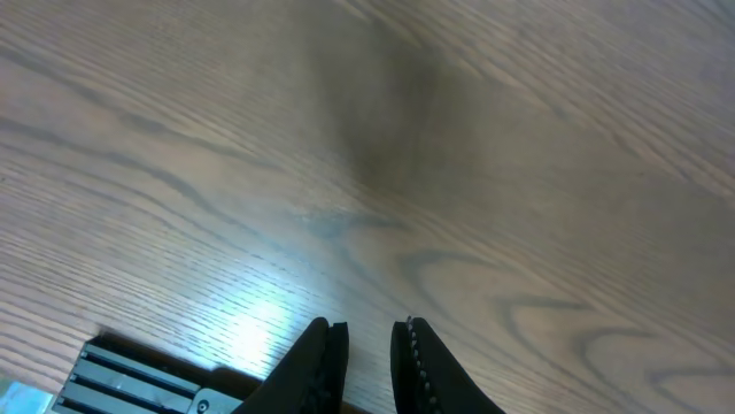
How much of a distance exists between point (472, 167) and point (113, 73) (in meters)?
0.366

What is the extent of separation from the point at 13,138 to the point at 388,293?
377mm

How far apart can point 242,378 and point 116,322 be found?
4.96 inches

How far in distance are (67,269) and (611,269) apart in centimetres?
54.6

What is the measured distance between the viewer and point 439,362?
0.070 meters

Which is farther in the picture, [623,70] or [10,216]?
[623,70]

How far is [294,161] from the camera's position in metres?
0.370

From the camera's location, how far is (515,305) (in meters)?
0.389

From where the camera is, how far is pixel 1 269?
12.96 inches

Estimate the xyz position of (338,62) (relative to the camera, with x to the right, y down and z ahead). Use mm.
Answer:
(-33, -148, 383)

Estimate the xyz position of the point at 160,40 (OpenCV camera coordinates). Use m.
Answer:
(-0.205, -0.162, 0.360)

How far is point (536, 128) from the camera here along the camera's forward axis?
0.408m

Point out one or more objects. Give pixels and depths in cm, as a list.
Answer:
- metal rail [139, 374]: 32.1 cm

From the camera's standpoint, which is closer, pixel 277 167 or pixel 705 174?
pixel 277 167

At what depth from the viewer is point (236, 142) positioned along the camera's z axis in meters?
0.363

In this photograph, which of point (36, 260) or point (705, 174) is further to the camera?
point (705, 174)

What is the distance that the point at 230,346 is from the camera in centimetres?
35.0

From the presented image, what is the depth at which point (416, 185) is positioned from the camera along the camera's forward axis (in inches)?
15.14
